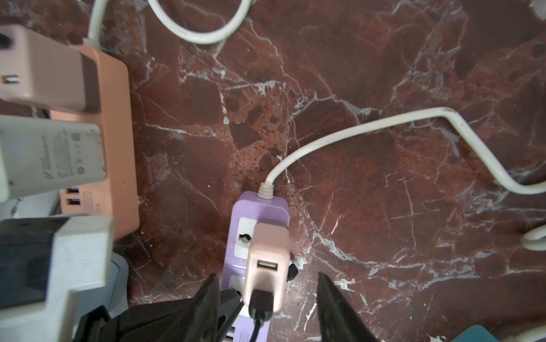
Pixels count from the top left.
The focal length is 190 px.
camera to the purple power strip distance pls about 0.160m
Gripper needs to go left or right to reach the purple power strip? left
